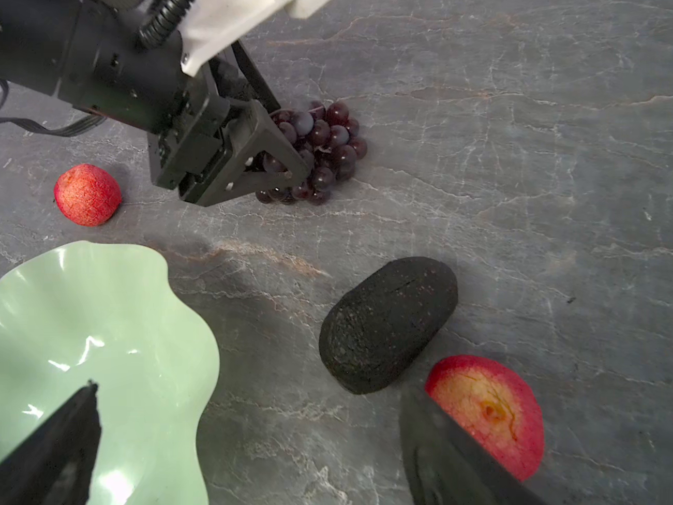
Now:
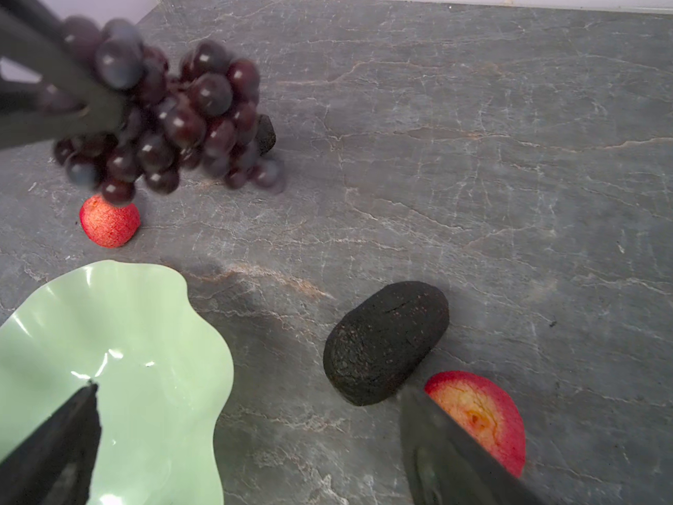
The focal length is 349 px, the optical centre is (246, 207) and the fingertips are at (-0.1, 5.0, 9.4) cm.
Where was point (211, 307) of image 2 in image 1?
[199, 288]
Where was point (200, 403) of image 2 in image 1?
[186, 393]
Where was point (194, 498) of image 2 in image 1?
[179, 494]
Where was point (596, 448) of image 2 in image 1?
[618, 435]
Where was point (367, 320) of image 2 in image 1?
[368, 302]
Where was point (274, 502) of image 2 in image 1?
[267, 496]
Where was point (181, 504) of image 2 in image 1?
[166, 500]
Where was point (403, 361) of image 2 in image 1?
[407, 346]
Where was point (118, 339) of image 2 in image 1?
[98, 325]
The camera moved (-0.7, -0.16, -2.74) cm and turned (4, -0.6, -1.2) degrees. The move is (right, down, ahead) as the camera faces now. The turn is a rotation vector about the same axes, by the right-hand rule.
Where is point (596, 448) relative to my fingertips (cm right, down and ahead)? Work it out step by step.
Same point in image 1: (618, 435)
Lens distortion: small
Without the rotation = (618, 435) rotated by (-4, 0.6, 1.2) degrees = (640, 483)
Shift in x = 640 - 596 = 44 px
Pixels from centre = 640 - 246 = 394 px
Depth = (focal length · move right - pixels from centre · move ahead) / shift = (349 · (-0.7) - 394 · (-2.74)) / 44 = (-244.3 - (-1079.56)) / 44 = 835.26 / 44 = 19.0 cm
Right of the camera ≈ 19.1 cm
Down from the camera ≈ 12.3 cm
From the fingertips = (right, down, depth) - fingertips = (19.1, 12.3, 19.0) - (-0.1, 5.0, 9.4) = (19.2, 7.3, 9.6) cm
Between the fingers? no
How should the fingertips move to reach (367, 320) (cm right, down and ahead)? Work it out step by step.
Same point in image 1: (368, 302)
Lens distortion: small, but non-square pixels can throw off triangulation
Depth by eye ≈ 21.7 cm
Right of the camera ≈ 7.6 cm
Down from the camera ≈ 6.6 cm
From the fingertips = (right, down, depth) - fingertips = (7.6, 6.6, 21.7) - (-0.1, 5.0, 9.4) = (7.7, 1.6, 12.3) cm
Between the fingers? no
